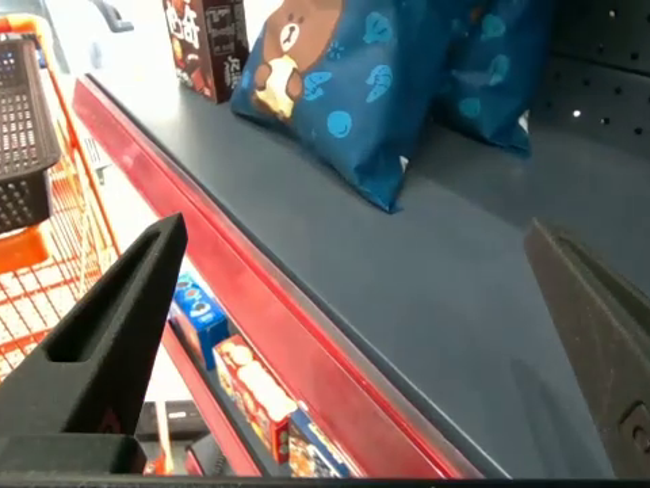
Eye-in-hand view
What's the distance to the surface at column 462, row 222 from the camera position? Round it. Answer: 10 inches.
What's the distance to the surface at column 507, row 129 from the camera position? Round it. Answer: 12 inches.
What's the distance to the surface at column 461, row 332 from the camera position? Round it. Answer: 7 inches.
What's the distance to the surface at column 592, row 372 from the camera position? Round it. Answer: 4 inches.
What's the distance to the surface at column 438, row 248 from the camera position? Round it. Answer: 9 inches.
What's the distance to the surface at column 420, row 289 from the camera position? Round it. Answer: 8 inches.
